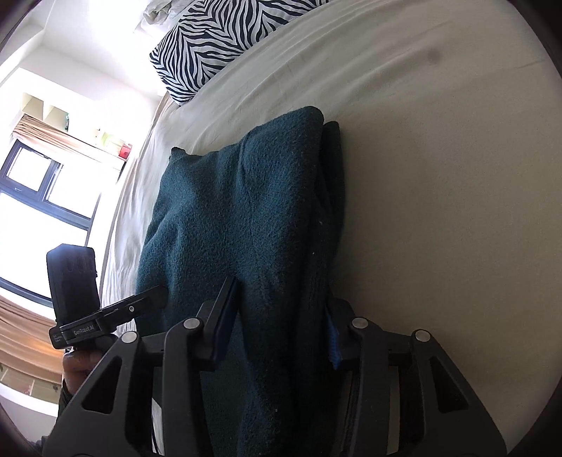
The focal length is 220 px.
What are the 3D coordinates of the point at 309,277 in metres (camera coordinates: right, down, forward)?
(0.014, 0.020, 0.094)

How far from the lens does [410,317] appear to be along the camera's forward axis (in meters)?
0.069

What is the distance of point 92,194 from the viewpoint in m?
1.826

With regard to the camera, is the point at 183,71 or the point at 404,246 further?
the point at 183,71

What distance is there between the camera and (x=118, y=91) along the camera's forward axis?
4.610 feet

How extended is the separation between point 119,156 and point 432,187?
2.672 meters

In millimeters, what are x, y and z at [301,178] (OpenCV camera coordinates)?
(13, -27, 113)

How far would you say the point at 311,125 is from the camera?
0.124 m

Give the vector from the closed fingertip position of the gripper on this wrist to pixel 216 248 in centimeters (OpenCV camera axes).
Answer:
(-4.1, -2.4, 1.6)

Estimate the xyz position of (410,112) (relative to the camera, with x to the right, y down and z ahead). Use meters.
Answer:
(0.073, -0.064, 0.091)

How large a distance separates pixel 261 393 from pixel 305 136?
0.141 metres

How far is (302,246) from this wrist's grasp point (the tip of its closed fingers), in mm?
42

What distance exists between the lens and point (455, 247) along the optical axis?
0.207ft

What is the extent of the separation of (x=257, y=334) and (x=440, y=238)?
0.089 m

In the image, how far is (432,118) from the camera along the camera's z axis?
8.1 centimetres

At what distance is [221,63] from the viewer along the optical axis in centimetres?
47.3

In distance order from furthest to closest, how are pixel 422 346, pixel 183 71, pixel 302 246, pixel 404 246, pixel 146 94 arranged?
pixel 146 94, pixel 183 71, pixel 302 246, pixel 404 246, pixel 422 346

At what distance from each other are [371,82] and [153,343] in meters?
0.186

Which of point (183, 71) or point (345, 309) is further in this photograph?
point (183, 71)

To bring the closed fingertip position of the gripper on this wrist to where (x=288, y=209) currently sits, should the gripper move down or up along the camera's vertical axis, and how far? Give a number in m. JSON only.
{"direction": "up", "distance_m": 0.047}

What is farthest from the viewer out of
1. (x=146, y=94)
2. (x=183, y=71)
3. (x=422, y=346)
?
(x=146, y=94)

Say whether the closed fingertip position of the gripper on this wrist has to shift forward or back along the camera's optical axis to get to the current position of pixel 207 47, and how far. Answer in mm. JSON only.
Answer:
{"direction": "forward", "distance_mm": 315}

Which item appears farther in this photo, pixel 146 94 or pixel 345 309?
pixel 146 94

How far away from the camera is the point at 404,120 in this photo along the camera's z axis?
0.092 m

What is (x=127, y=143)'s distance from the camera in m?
1.763

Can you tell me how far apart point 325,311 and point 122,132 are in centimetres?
232.9

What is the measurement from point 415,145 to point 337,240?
0.062m
